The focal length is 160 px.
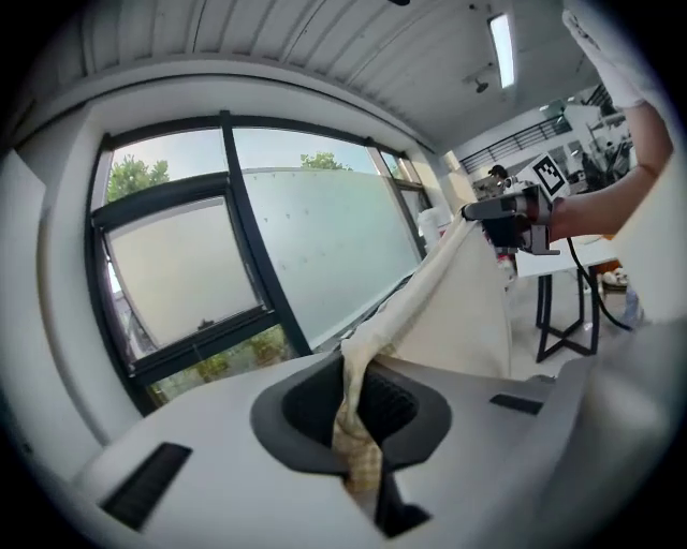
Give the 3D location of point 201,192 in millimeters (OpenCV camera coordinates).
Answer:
(-795, -458, 673)

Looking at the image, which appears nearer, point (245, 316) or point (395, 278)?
point (245, 316)

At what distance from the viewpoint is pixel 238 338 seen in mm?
675

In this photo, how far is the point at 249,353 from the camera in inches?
30.64

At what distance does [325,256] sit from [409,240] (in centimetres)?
116.9

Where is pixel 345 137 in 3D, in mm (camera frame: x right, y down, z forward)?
(11, -1548, 1515)

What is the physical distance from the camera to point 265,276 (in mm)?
783

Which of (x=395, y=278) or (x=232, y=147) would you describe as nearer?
(x=232, y=147)

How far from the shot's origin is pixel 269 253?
36.00 inches

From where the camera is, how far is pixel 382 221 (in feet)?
5.20

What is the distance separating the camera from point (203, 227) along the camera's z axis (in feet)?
2.46

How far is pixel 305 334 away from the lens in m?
0.95

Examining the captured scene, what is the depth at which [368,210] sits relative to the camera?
58.73 inches

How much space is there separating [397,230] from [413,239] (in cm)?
25.5

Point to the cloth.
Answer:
[429,300]

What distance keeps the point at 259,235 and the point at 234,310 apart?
0.45 m

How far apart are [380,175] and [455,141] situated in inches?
99.00

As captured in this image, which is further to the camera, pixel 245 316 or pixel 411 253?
pixel 411 253
